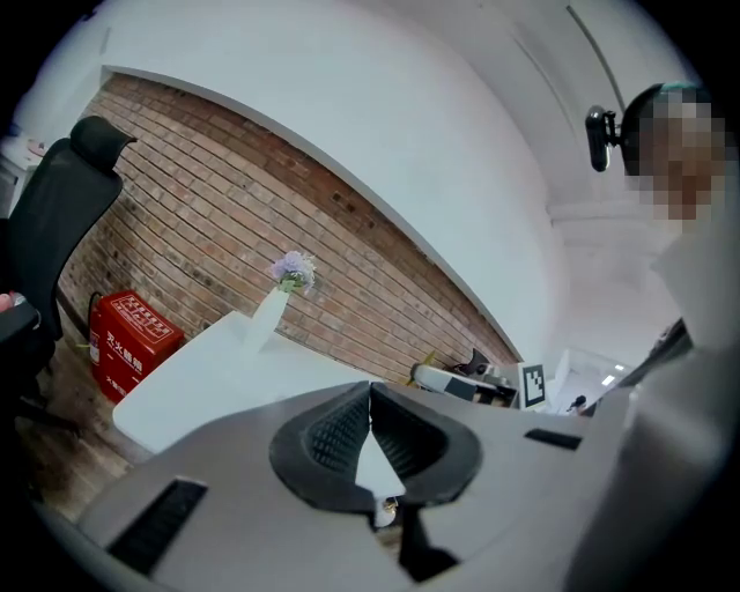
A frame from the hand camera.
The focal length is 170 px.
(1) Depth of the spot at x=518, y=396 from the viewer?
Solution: about 0.158 m
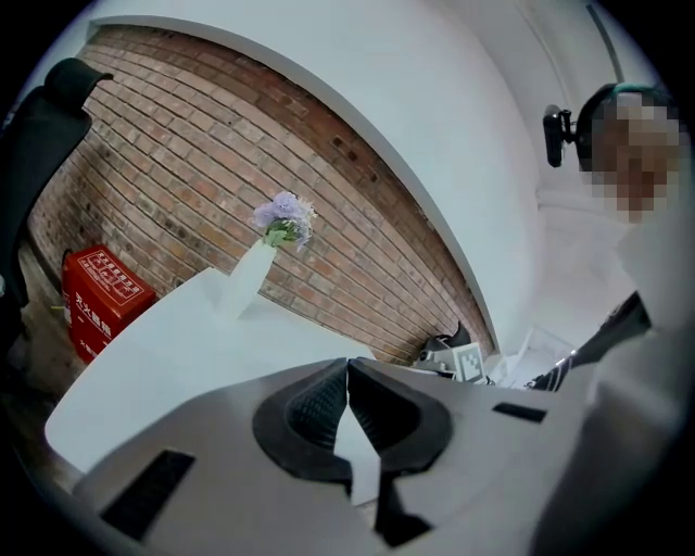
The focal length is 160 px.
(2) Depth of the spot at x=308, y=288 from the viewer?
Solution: about 0.643 m
